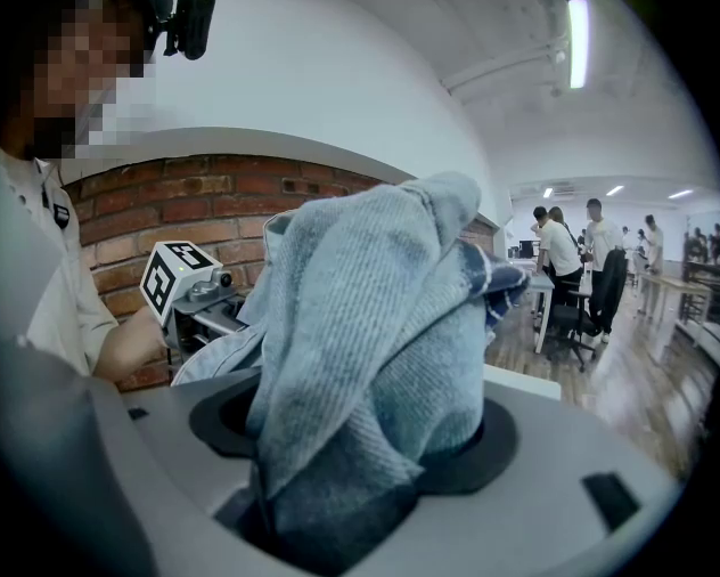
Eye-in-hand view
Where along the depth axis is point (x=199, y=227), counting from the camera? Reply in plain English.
Measured from the camera, point (x=199, y=227) is 28.3cm away.
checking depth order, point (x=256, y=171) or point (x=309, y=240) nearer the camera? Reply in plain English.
Comparing point (x=256, y=171) with point (x=309, y=240), the nearer to the camera is point (x=309, y=240).
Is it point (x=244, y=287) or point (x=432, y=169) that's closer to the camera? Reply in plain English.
Comparing point (x=244, y=287) with point (x=432, y=169), the nearer to the camera is point (x=244, y=287).
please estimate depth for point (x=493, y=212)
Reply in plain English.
Measured from the camera, point (x=493, y=212) is 174.8cm away.
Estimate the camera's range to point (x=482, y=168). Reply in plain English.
The distance from the camera to point (x=482, y=168) comes out to 141.9cm.
